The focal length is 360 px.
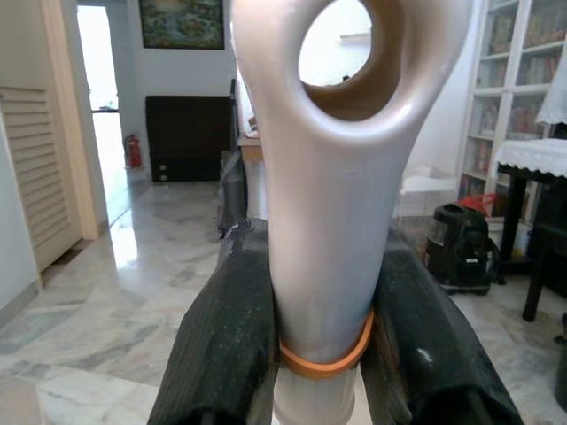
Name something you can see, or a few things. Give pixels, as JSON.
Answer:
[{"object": "broom handle", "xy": [330, 221]}]

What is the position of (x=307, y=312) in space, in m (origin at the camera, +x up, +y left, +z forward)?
(-0.018, -0.004, 0.064)

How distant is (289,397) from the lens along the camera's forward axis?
3.36 inches

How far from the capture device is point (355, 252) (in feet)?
0.19

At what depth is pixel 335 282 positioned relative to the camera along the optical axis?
0.06m

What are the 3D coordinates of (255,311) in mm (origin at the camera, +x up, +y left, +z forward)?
(-18, 5, 63)

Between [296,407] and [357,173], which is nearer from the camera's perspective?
[357,173]

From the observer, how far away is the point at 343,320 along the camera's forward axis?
2.58 inches

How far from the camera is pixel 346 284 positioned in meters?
0.06

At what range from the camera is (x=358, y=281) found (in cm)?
6.2

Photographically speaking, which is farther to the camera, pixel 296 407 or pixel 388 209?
pixel 296 407

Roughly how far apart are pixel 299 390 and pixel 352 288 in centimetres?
3.4

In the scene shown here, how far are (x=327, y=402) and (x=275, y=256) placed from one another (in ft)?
0.15

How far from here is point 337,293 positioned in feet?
0.20

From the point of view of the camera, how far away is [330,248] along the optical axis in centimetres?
5.8

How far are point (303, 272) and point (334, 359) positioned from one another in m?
0.02

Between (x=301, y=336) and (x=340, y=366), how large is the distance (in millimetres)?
11
